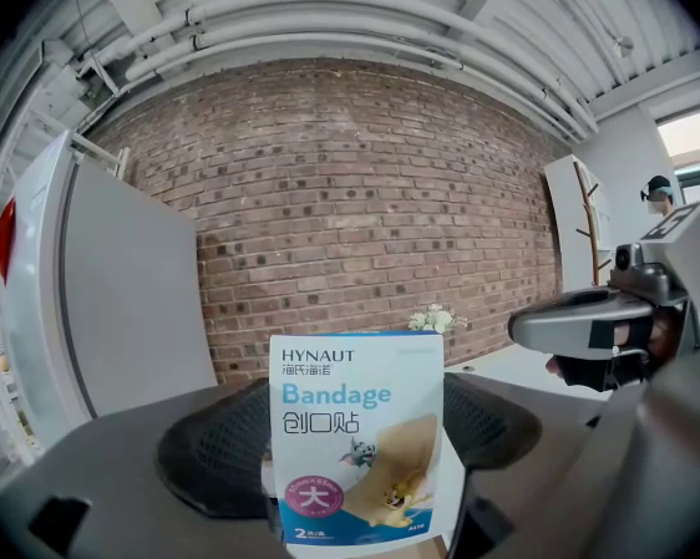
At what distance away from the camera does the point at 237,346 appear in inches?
26.71

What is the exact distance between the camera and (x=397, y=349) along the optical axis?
82 mm

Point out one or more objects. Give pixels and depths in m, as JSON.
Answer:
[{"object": "bandage box", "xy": [356, 436], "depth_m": 0.067}]

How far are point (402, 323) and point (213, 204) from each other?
3.098 feet

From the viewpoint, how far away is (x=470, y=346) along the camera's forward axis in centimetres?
82.5

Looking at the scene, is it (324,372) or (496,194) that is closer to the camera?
(324,372)

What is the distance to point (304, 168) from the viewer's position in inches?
28.34

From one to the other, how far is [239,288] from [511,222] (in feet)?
4.746

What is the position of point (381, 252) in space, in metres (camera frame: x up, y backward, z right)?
(0.114, -0.762, 0.130)

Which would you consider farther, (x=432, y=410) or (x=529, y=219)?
(x=529, y=219)

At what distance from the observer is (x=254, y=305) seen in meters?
0.691

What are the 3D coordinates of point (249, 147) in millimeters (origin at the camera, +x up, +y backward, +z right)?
(582, -688, -443)

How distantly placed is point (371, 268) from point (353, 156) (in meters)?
0.503

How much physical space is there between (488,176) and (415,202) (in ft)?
1.879

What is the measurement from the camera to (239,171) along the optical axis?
0.683m

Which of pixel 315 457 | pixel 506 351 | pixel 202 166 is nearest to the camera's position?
pixel 315 457

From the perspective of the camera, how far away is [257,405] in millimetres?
64

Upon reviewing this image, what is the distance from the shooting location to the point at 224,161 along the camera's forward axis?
67.3 centimetres
